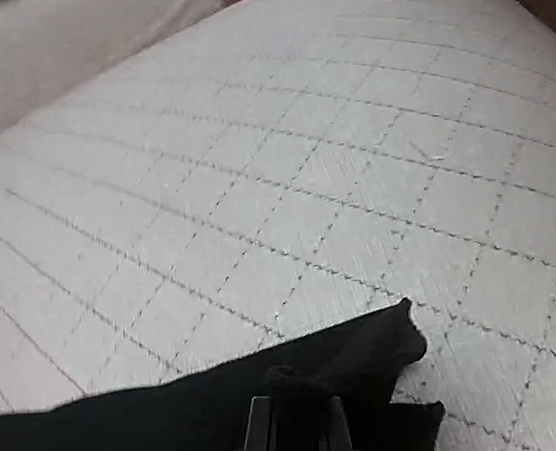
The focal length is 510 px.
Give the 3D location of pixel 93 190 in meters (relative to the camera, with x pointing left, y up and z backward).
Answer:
(0.125, 0.026, -0.333)

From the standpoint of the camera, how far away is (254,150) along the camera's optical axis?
0.296 metres

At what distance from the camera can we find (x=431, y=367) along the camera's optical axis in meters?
0.173

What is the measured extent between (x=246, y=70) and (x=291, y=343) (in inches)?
9.46

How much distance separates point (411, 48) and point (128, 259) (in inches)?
8.77

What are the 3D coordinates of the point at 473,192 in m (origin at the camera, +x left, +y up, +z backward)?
(-0.089, 0.017, -0.221)

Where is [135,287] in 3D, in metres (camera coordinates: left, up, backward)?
(0.074, -0.031, -0.257)

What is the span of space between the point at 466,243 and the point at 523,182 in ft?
0.145

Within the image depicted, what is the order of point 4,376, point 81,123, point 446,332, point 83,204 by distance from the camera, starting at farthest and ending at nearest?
point 81,123 → point 83,204 → point 4,376 → point 446,332

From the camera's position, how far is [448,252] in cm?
20.4

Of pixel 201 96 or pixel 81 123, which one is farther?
pixel 81 123

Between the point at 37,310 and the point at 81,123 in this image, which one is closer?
the point at 37,310

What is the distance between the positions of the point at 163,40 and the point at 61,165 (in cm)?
19.0

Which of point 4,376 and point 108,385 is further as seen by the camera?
point 4,376

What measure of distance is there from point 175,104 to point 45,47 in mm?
229

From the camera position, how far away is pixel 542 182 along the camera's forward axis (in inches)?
8.25

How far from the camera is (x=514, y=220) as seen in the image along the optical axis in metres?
0.202

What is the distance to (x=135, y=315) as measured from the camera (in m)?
0.245

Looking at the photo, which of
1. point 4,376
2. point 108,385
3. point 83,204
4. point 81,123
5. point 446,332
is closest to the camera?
point 446,332

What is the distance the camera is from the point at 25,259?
31.3 centimetres

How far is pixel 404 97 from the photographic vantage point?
0.283 meters

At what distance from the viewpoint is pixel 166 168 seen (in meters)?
0.316

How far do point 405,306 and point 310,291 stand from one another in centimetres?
4.4
